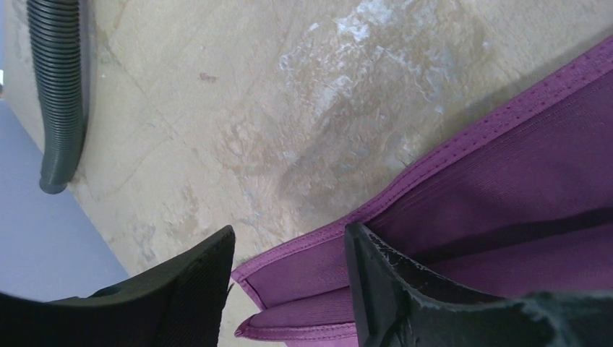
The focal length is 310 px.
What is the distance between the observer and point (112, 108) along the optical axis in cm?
22.8

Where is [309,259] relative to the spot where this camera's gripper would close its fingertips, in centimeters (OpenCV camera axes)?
(0.7, 2.1, 2.4)

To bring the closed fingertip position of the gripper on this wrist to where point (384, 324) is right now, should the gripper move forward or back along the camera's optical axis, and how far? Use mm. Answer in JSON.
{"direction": "back", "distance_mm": 56}

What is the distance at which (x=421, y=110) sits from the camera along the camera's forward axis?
0.376 feet

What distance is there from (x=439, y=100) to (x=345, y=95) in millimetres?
37

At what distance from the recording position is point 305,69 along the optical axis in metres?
0.133

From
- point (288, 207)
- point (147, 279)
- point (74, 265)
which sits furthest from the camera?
point (74, 265)

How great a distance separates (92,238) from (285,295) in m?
0.292

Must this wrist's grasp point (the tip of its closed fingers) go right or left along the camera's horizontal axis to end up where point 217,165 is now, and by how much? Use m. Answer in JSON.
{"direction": "left", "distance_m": 0.049}

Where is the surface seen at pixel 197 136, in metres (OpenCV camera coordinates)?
(-0.069, -0.024, 0.188)

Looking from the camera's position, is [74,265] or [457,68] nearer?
[457,68]

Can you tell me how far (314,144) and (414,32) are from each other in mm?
62

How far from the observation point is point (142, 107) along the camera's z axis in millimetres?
208

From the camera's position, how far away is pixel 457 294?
7.0cm

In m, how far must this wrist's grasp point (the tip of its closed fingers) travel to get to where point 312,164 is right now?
0.032

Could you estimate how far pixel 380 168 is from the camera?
132mm

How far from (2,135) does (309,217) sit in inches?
16.72

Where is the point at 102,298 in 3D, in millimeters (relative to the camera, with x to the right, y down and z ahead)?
(-42, 25, 62)

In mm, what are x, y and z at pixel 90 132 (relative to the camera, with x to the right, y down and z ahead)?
(-187, -37, 261)

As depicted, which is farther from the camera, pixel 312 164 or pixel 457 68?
pixel 312 164

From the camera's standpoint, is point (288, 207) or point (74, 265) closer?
point (288, 207)

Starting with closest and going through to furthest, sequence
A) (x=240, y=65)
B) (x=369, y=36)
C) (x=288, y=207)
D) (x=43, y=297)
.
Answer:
(x=369, y=36)
(x=240, y=65)
(x=288, y=207)
(x=43, y=297)

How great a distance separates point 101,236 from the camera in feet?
1.149

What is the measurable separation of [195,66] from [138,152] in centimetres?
10.4

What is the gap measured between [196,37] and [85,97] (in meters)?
0.137

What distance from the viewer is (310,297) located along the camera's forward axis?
184 mm

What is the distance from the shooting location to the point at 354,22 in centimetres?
11.5
